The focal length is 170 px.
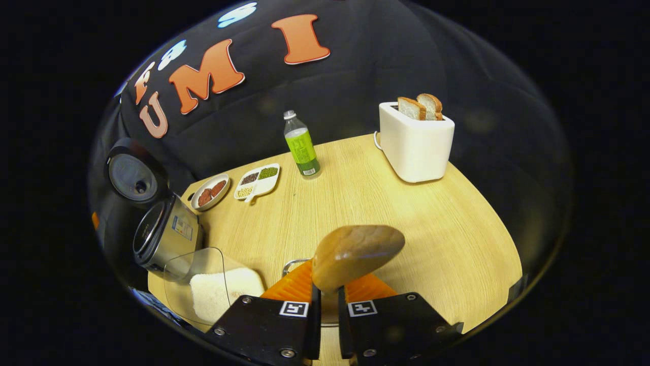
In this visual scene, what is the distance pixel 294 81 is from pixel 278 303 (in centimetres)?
61.8

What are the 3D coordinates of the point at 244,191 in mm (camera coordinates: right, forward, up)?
(-259, 465, -17)

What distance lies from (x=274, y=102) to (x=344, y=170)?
0.380 m

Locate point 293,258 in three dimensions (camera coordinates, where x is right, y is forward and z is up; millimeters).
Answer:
(-60, 265, -150)

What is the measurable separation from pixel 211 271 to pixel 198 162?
2.141 ft

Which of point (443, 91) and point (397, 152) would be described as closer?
point (397, 152)

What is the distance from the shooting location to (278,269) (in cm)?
25.2

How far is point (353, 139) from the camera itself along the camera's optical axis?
0.576 meters

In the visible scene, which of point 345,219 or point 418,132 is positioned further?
point 345,219

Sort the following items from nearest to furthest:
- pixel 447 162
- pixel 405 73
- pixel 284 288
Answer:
pixel 284 288, pixel 447 162, pixel 405 73

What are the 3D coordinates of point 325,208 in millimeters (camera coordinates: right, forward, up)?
(-2, 348, -54)

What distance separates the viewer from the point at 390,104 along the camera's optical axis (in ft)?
1.141

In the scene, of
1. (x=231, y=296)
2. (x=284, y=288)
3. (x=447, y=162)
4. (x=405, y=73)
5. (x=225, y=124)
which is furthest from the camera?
(x=225, y=124)

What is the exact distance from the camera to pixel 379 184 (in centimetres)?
36.6

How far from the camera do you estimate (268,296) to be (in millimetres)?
75

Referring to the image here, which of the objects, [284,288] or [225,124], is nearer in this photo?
[284,288]

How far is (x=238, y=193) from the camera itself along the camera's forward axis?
0.461 meters

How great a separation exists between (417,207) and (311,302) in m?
0.290

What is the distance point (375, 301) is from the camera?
0.065 meters

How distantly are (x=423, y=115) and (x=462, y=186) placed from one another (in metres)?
0.211

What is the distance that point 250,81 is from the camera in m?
0.412

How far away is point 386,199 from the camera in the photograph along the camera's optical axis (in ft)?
1.064

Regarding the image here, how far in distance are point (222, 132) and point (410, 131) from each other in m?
0.678
